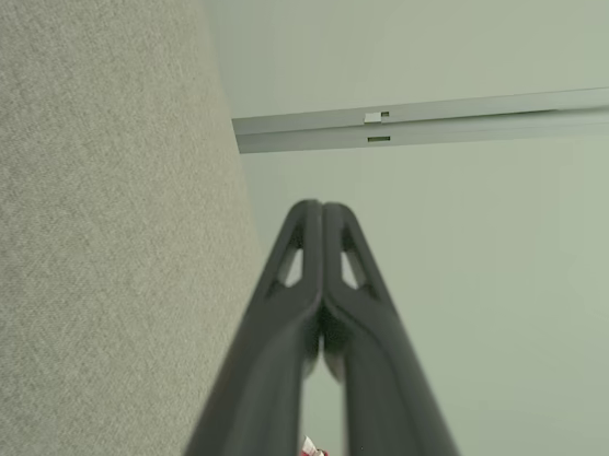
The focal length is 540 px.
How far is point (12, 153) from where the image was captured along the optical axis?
0.588 feet

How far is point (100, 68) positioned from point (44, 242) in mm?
82

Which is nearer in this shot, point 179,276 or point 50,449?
point 50,449

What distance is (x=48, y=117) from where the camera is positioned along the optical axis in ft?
0.645

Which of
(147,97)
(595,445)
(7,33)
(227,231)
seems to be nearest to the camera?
(7,33)

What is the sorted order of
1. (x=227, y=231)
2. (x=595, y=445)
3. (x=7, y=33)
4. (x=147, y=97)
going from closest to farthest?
(x=7, y=33) < (x=147, y=97) < (x=227, y=231) < (x=595, y=445)

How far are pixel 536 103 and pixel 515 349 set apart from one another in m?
0.529

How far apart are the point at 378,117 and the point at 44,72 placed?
635 mm

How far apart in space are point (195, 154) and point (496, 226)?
665mm

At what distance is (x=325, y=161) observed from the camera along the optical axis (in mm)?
833

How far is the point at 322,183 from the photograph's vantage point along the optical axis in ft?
2.819

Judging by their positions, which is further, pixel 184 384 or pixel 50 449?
pixel 184 384

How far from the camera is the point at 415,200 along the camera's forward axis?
0.866 meters

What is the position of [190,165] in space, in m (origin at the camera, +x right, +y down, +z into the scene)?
(-0.071, -0.039, 0.328)

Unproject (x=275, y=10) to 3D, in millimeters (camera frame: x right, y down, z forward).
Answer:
(-38, -281, 672)

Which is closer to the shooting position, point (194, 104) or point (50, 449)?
point (50, 449)

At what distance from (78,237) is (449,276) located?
82.3 centimetres

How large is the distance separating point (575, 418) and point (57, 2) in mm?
1270

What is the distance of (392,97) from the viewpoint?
29.21 inches

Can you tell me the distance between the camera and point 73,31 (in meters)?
0.212

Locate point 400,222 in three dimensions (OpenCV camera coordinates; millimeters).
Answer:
(157, -11, 895)

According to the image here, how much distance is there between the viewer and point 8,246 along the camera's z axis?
0.586 feet

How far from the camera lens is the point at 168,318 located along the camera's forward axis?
291 mm
